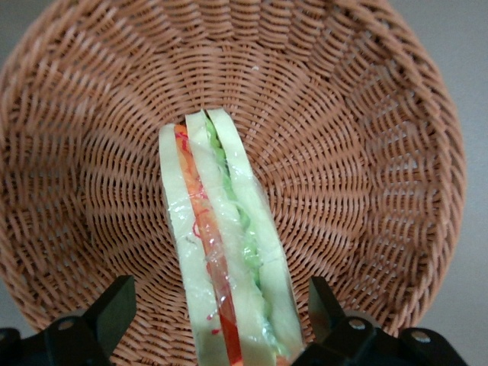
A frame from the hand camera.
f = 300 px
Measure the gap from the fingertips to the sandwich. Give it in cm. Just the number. 3.3
